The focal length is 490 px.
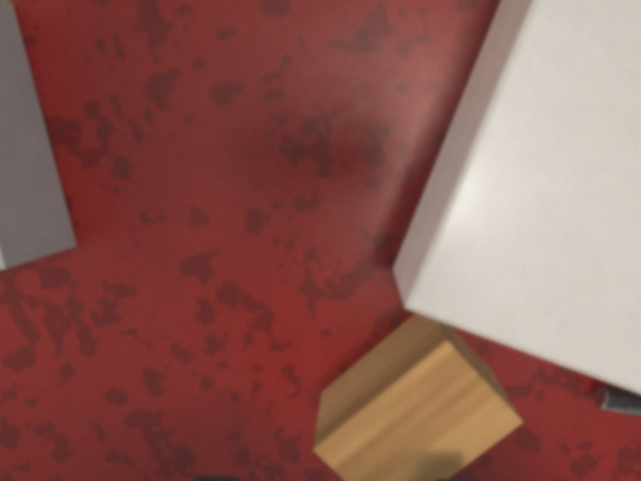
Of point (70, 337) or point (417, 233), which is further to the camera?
point (70, 337)

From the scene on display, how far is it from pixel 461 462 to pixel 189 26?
101 millimetres

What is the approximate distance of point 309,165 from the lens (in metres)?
0.10

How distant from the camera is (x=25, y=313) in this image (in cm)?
11.6

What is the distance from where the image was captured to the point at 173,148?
107 millimetres

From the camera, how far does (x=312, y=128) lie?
104 millimetres

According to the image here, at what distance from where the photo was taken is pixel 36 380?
0.12 metres

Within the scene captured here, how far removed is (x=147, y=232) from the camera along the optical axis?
0.11 m

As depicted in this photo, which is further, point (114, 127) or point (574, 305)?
point (114, 127)

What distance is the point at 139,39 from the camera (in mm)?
103

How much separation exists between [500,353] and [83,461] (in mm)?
105

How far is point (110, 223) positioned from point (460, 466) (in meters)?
0.09

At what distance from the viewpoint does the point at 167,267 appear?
11.1 cm

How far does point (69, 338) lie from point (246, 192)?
0.06 metres

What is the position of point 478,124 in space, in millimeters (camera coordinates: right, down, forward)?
(24, -18, 75)

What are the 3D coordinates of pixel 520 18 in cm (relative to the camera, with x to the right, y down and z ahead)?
(3.0, -3.3, 7.4)

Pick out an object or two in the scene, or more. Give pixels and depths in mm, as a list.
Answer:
- block [411, 415]: 88 mm
